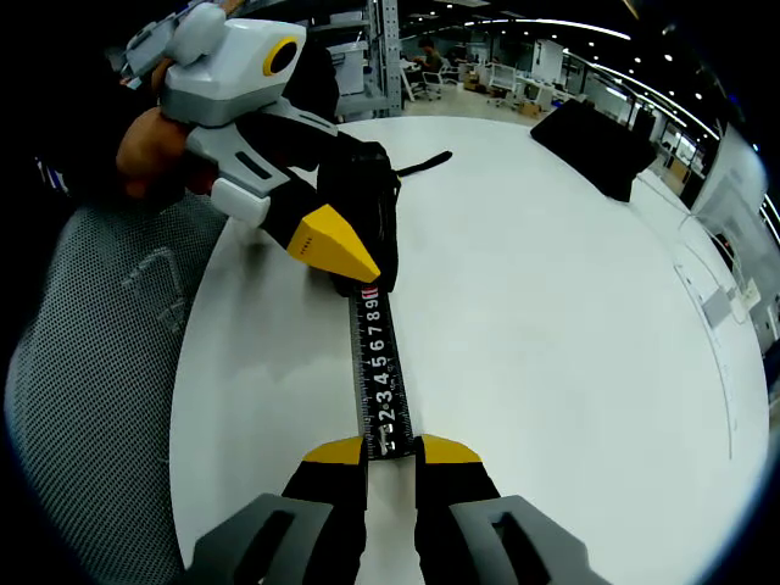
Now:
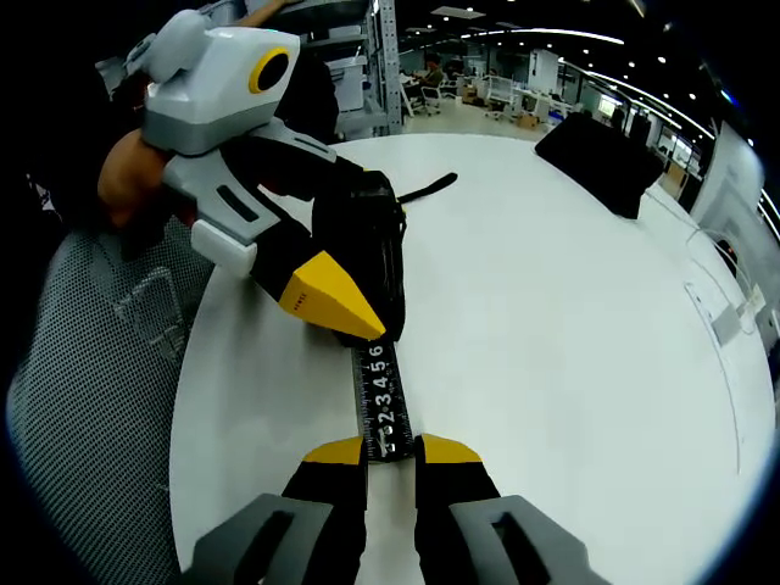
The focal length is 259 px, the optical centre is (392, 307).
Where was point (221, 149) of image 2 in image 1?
[236, 122]
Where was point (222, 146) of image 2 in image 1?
[237, 120]
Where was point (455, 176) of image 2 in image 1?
[450, 154]
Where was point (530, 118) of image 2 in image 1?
[532, 106]
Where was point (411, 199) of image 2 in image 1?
[407, 173]
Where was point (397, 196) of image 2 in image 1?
[394, 169]
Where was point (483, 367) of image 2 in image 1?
[472, 324]
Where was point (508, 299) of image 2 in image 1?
[498, 265]
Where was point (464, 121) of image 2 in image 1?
[465, 106]
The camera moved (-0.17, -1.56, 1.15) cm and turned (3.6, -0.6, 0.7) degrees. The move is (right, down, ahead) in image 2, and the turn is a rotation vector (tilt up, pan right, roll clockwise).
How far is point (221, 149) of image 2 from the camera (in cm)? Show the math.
Same point in image 1: (236, 122)
Lens distortion: too large to triangulate
Estimated depth ≈ 10.5 cm
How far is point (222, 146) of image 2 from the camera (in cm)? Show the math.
Same point in image 1: (237, 120)
Lens distortion: too large to triangulate
Estimated depth ≈ 10.6 cm
